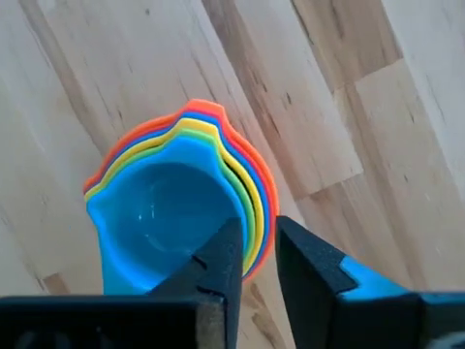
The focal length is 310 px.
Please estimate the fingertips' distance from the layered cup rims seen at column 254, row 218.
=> 0.02 m.
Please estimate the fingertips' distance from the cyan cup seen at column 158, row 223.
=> 0.05 m.
